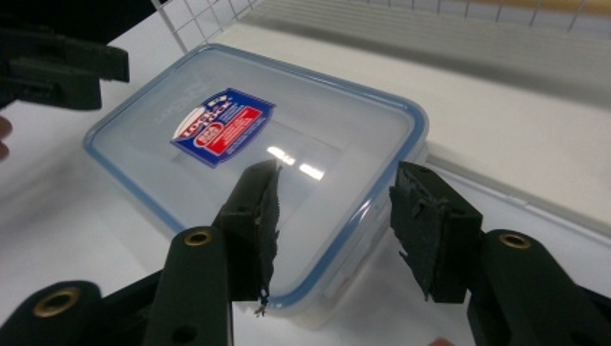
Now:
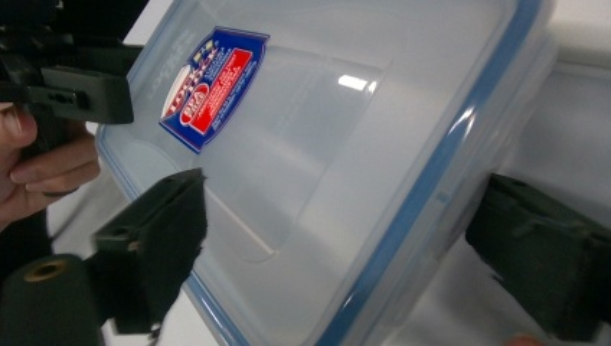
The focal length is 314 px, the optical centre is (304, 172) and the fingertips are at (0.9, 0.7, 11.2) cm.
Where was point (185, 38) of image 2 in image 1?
[197, 87]
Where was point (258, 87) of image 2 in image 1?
[264, 135]
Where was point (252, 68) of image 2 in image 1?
[262, 121]
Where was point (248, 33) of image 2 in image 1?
[258, 99]
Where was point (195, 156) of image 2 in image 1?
[210, 170]
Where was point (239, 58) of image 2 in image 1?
[251, 113]
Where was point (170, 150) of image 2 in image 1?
[183, 163]
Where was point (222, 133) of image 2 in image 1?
[236, 157]
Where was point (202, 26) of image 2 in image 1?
[216, 84]
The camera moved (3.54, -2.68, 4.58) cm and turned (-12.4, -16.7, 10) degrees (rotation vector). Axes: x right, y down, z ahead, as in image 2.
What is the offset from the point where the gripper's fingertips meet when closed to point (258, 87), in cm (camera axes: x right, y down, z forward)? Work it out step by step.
In image 1: (264, 135)
Lens distortion: small
Corrected for the turn = (264, 135) rotated by (12.4, 16.7, -10) degrees = (344, 63)
Parallax in x = 344 - 258 = 86 px
Pixels from centre = 344 - 304 = 40 px
Depth = (focal length × move right - pixels from centre × move ahead) / parallax = (314 × 3.54 - 40 × 4.58) / 86 = (1111.56 - 183.2) / 86 = 928.36 / 86 = 10.8 cm
Right of the camera = (x - centre x) × depth / focal length = (258 - 304) × 10.8 / 314 = -1.6 cm
Down from the camera = (y - centre y) × depth / focal length = (87 - 172) × 10.8 / 314 = -2.9 cm
From the fingertips = (right, down, depth) - fingertips = (-1.6, -2.9, 10.8) - (0.9, 0.7, 11.2) = (-2.5, -3.6, -0.4) cm
Between the fingers? no
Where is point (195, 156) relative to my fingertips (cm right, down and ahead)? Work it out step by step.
In image 1: (210, 170)
Lens distortion: small
Corrected for the turn = (210, 170) rotated by (12.4, 16.7, -10) degrees = (298, 111)
Parallax in x = 298 - 195 = 103 px
Pixels from centre = 298 - 304 = -6 px
Depth = (focal length × move right - pixels from centre × move ahead) / parallax = (314 × 3.54 - (-6) × 4.58) / 103 = (1111.56 - (-27.48)) / 103 = 1139.04 / 103 = 11.1 cm
Right of the camera = (x - centre x) × depth / focal length = (195 - 304) × 11.1 / 314 = -3.9 cm
Down from the camera = (y - centre y) × depth / focal length = (156 - 172) × 11.1 / 314 = -0.6 cm
From the fingertips = (right, down, depth) - fingertips = (-3.9, -0.6, 11.1) - (0.9, 0.7, 11.2) = (-4.8, -1.3, -0.1) cm
Between the fingers? maybe
